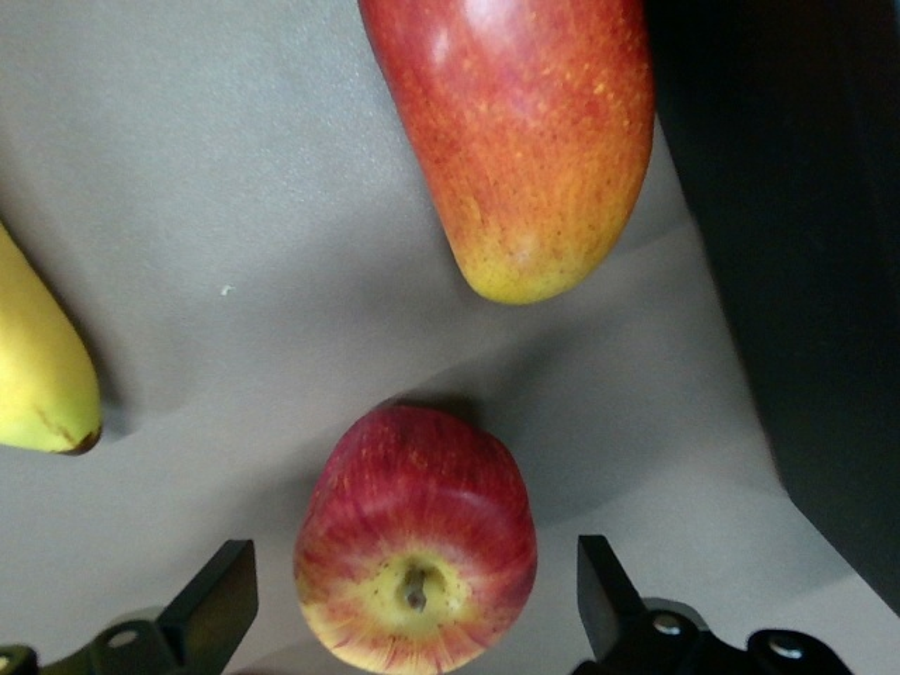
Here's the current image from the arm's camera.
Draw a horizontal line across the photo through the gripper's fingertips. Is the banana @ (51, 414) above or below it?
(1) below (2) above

2

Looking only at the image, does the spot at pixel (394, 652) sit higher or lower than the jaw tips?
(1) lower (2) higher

1

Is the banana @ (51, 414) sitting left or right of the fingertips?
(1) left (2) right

1

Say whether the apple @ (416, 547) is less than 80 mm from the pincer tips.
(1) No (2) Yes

2

